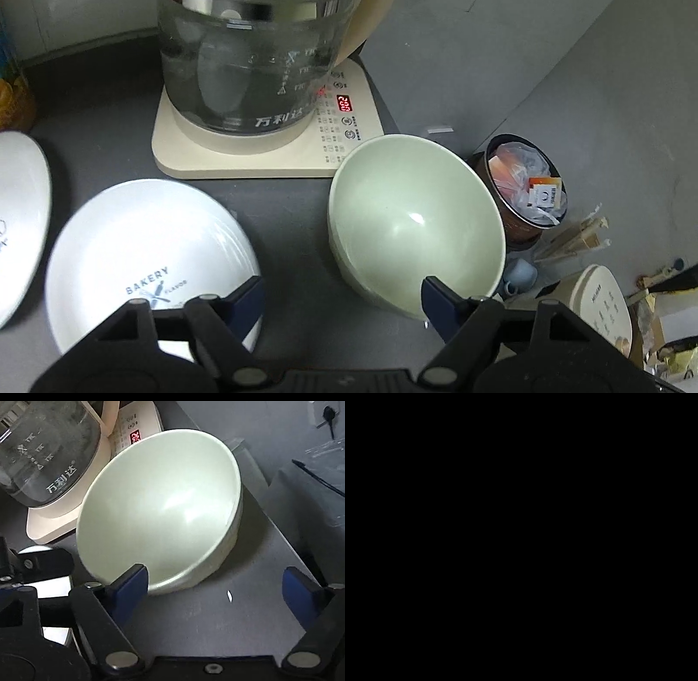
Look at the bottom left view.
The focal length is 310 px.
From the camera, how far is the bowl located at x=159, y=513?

About 30.5 cm.

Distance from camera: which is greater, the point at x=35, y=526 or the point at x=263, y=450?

The point at x=263, y=450.

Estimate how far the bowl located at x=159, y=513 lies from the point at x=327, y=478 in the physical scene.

About 37.2 cm.

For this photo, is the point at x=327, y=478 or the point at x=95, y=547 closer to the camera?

The point at x=95, y=547.

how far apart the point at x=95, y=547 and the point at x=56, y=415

About 14.2 cm.

